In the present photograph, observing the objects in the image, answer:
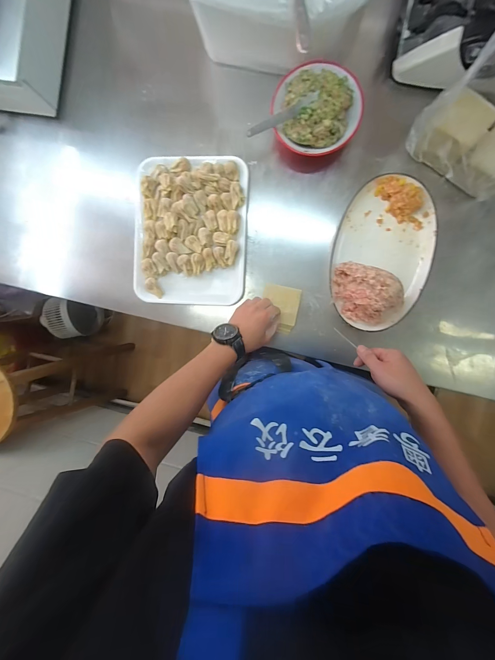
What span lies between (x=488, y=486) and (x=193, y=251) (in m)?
2.027

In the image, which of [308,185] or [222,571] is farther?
[308,185]

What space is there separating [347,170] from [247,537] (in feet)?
2.159

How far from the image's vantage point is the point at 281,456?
271 mm

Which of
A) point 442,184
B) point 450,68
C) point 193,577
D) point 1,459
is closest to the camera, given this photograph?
point 193,577

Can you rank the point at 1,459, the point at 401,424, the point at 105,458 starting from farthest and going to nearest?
the point at 1,459 > the point at 401,424 > the point at 105,458

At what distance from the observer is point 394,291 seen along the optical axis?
1.728 ft

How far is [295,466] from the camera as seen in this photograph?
0.264 meters

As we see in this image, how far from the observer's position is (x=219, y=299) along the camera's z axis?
640 mm

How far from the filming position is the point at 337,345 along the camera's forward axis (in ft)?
2.060

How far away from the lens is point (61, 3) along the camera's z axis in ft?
1.941

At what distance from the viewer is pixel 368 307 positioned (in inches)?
21.52

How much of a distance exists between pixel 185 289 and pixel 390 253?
1.506 feet

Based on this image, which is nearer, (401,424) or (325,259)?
(401,424)

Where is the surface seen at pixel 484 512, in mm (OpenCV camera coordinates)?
(286, 221, 335)

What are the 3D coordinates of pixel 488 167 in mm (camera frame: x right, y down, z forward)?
(421, -283, 484)

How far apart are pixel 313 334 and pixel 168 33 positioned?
2.843 ft

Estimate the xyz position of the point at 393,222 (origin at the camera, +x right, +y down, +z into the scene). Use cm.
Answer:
(30.6, -22.5, 58.1)

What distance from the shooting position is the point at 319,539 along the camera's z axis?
0.184 m

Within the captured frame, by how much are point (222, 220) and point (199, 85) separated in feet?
1.653

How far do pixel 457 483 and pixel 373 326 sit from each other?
300mm

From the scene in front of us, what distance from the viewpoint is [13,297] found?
4.508 feet
